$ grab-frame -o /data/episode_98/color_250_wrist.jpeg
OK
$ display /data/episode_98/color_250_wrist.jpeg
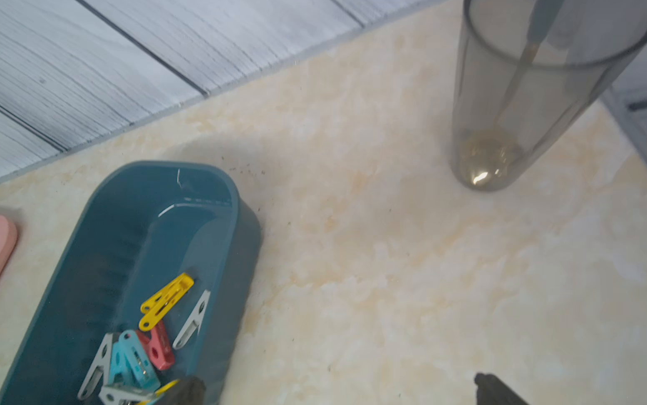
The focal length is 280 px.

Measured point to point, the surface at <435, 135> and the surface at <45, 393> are 16.4in apart.
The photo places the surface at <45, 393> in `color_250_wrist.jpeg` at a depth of 10.0in.
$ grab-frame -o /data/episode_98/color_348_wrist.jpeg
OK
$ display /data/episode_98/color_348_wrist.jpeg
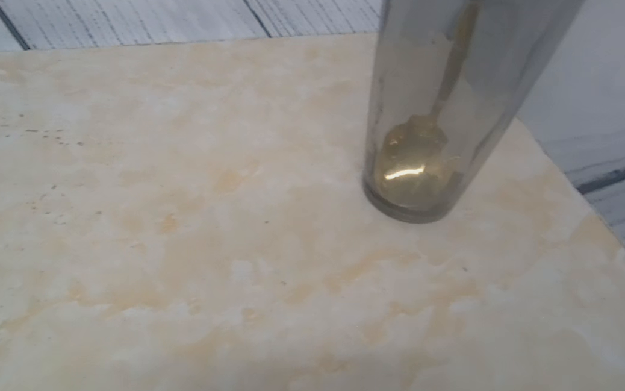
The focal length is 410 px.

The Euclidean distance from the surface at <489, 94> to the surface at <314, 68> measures 7.4in.
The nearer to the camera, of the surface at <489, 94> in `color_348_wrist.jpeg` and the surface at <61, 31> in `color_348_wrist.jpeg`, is the surface at <489, 94> in `color_348_wrist.jpeg`.
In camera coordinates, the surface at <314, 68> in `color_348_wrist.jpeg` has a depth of 13.7in.
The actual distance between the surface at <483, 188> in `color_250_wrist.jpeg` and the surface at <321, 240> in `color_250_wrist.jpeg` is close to 6.0in.
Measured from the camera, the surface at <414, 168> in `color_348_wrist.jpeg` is 8.7in away.
